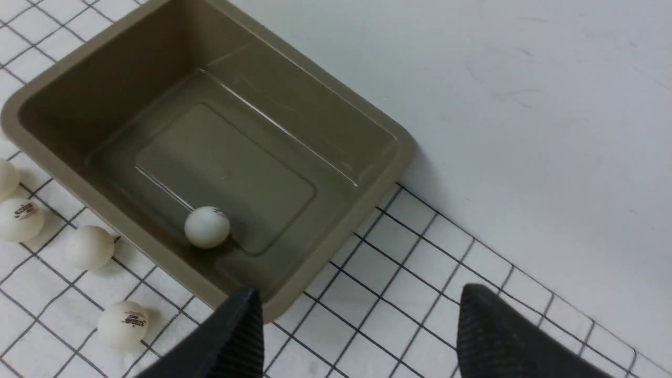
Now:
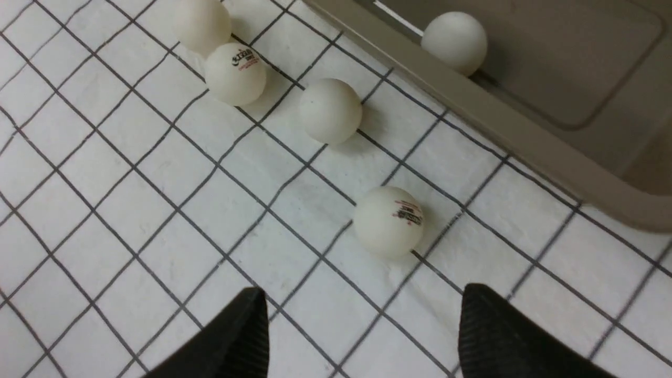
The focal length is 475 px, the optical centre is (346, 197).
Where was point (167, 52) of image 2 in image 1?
out of view
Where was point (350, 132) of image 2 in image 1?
[105, 260]
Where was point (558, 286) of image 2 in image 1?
hidden
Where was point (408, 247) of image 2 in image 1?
[137, 340]
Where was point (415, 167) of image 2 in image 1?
[151, 284]
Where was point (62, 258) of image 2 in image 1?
out of view
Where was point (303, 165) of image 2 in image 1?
[68, 285]
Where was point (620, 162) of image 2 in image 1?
[276, 277]
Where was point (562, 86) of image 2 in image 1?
[249, 229]
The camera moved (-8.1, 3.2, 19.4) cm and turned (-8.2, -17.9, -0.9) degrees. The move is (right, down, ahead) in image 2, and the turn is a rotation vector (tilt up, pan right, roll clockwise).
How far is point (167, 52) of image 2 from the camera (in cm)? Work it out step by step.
In image 1: out of view, so can't triangulate
Depth by eye ≈ 38.1 cm
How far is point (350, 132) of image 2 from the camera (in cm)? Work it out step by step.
In image 1: (105, 260)
Lens distortion: small
Corrected for the turn = (105, 260) rotated by (8.2, 17.9, 0.9) degrees = (272, 186)
Parallax in x = 272 - 350 = -78 px
Pixels from centre = 272 - 346 = -74 px
Depth = (focal length · move right - pixels from centre · move ahead) / parallax = (475 · (-8.1) - (-74) · 19.4) / (-78) = (-3847.5 - (-1435.6)) / (-78) = -2411.9 / (-78) = 30.9 cm
